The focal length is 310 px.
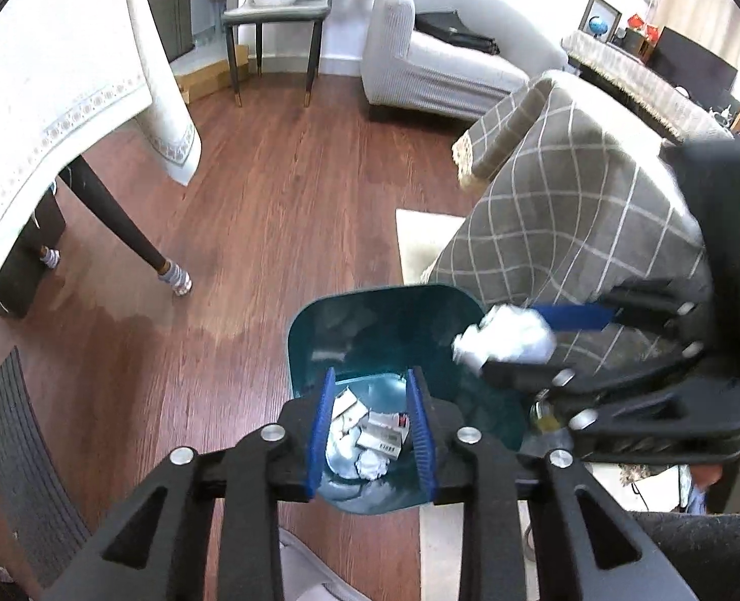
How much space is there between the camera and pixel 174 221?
703 millimetres

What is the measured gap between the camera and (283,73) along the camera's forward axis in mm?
1288

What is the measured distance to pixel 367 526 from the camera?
43.8cm

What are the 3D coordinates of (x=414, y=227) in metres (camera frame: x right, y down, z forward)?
(0.116, -0.192, 0.802)

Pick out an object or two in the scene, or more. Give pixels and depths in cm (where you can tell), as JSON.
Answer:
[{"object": "paper ball", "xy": [506, 338], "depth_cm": 16.0}, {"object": "side table", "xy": [274, 14]}, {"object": "grey checked armchair", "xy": [567, 203], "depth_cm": 22.5}, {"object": "dark teal trash bin", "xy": [318, 325], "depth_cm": 35.7}, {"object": "white sofa", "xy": [440, 66], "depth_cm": 81.6}]

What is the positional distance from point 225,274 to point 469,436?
2.224ft

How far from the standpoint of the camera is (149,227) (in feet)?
2.23

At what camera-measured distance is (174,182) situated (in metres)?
0.78

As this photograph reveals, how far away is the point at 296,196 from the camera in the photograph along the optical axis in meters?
0.80

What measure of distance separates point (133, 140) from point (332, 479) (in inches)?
55.14

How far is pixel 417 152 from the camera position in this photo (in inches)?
39.45

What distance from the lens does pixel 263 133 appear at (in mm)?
953

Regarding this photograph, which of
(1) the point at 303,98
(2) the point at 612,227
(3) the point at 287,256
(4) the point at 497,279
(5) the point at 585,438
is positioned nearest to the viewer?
(5) the point at 585,438

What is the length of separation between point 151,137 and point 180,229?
0.44 meters

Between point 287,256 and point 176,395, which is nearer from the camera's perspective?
point 176,395

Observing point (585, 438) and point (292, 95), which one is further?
point (292, 95)

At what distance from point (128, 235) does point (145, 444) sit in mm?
386

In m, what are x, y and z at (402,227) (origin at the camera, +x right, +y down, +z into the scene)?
(0.085, -0.191, 0.796)
